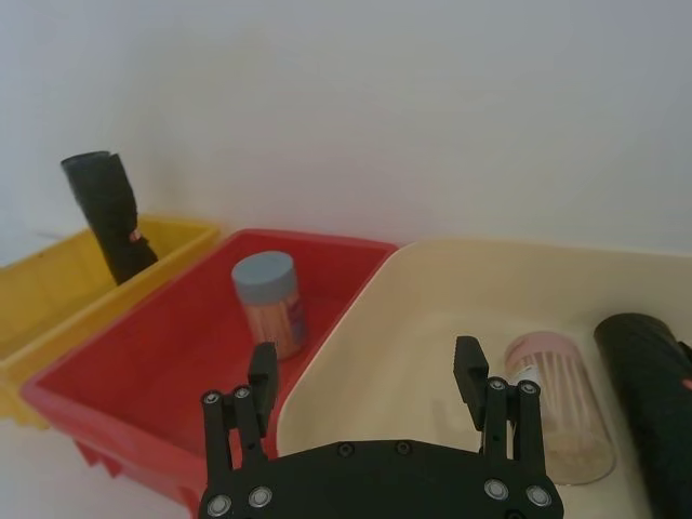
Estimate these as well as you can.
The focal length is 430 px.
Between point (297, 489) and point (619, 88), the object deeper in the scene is point (619, 88).
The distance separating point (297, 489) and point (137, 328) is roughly 322 mm.
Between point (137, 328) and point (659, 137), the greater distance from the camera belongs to point (137, 328).
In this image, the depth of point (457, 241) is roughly 353 mm.
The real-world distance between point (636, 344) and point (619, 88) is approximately 185 mm.
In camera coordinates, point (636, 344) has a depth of 311 mm.
